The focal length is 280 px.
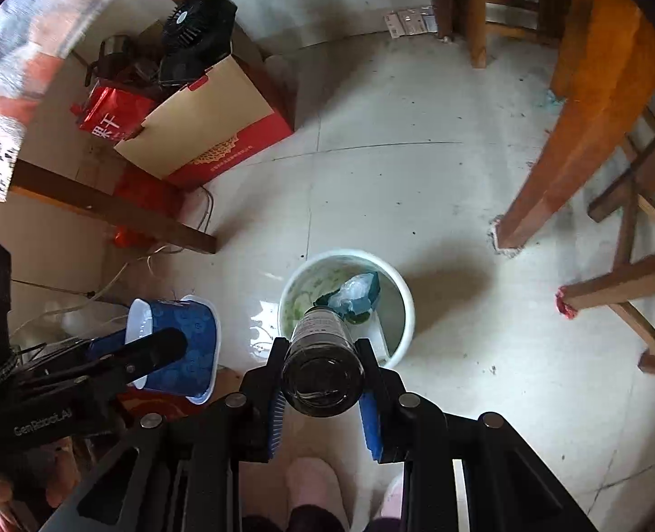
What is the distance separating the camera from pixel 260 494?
0.49 metres

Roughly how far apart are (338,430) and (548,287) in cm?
50.9

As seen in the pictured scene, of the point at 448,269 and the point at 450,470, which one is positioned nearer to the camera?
the point at 450,470

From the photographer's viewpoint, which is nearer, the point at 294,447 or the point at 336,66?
the point at 294,447

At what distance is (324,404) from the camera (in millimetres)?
93

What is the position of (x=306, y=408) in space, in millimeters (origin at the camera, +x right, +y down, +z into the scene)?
(-8, 52, 93)

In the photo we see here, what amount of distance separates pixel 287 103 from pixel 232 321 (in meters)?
0.61

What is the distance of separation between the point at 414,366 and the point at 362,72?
75.1 cm

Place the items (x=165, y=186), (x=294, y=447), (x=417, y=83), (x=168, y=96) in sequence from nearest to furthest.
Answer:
(x=168, y=96) < (x=294, y=447) < (x=417, y=83) < (x=165, y=186)

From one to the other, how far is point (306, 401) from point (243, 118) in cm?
61.1

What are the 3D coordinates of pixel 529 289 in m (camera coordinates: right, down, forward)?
(0.389, 0.040, 0.432)

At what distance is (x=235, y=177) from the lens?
698 millimetres

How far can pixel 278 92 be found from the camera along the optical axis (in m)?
0.71

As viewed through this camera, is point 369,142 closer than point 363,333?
No

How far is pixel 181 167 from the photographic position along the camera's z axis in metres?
0.62

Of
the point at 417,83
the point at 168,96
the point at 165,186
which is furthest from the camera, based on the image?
the point at 165,186

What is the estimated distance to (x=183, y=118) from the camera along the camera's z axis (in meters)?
0.47

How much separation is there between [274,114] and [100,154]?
21.31 inches

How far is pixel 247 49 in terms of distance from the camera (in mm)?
474

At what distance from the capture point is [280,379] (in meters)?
0.09

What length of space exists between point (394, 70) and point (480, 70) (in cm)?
24.7

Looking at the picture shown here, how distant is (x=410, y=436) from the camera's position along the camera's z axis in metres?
0.07

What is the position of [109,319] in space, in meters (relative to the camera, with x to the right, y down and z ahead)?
(-0.557, 0.129, 0.542)
